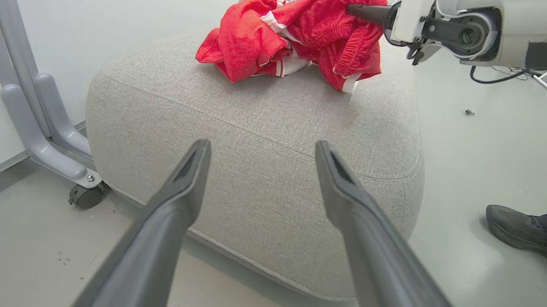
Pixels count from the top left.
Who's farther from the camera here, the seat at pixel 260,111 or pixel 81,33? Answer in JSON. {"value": "pixel 81,33"}
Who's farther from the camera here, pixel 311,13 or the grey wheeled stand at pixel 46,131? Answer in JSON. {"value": "grey wheeled stand at pixel 46,131"}
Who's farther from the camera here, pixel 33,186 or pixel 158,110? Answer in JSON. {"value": "pixel 33,186"}
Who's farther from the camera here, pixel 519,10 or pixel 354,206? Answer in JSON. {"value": "pixel 519,10"}
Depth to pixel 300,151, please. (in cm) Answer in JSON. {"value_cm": 32.8}
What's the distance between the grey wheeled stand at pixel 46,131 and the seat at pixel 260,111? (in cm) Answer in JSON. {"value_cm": 56.8}
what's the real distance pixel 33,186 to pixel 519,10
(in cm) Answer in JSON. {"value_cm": 86.7}
